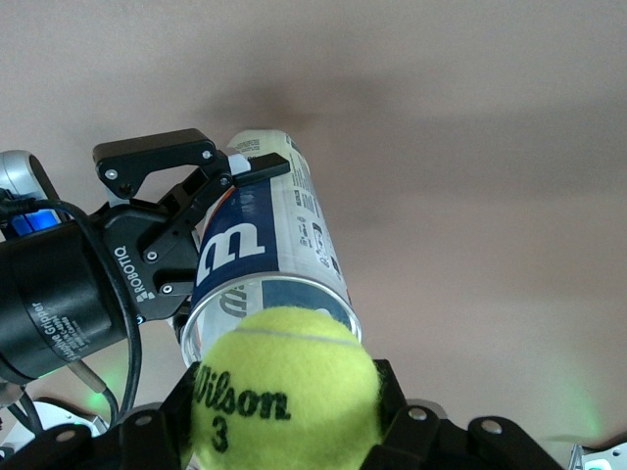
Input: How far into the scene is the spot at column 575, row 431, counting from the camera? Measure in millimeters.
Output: 513 millimeters
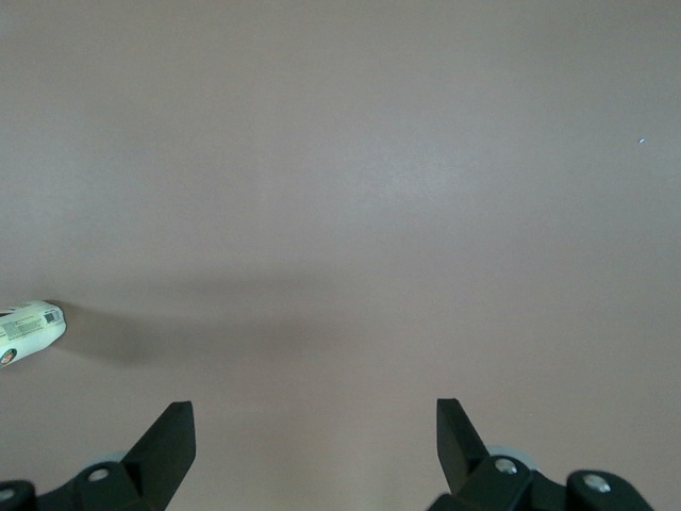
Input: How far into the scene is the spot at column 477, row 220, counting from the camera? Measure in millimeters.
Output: 632 millimeters
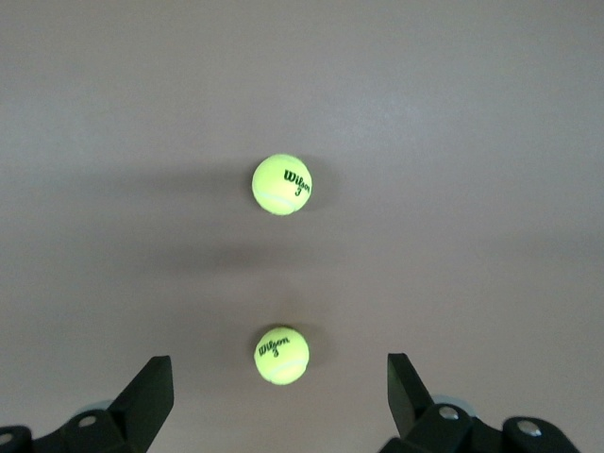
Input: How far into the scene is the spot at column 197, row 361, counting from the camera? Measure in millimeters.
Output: 502 millimeters
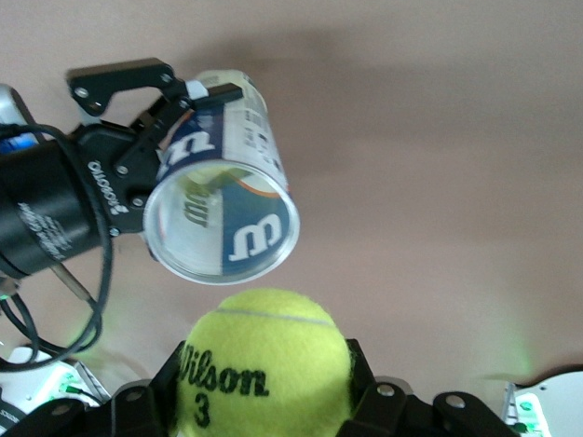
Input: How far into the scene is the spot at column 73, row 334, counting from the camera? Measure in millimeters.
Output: 719 millimeters
